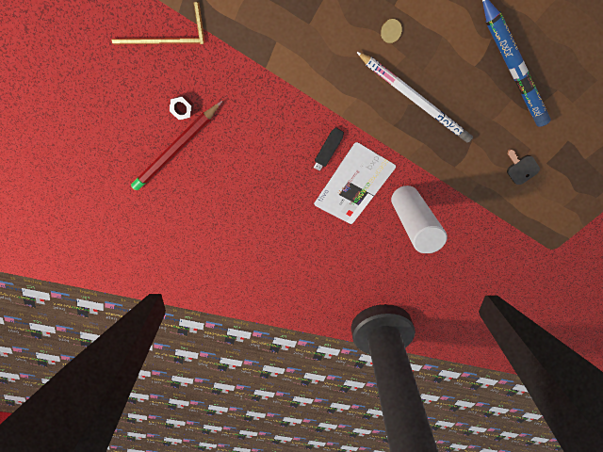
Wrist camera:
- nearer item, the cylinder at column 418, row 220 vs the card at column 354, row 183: cylinder
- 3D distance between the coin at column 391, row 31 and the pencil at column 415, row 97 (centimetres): 6.2
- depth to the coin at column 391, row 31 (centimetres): 28.4
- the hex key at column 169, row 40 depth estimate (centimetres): 28.6
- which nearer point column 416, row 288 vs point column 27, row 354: point column 416, row 288
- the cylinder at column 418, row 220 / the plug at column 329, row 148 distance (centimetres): 11.6
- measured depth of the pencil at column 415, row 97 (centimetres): 30.7
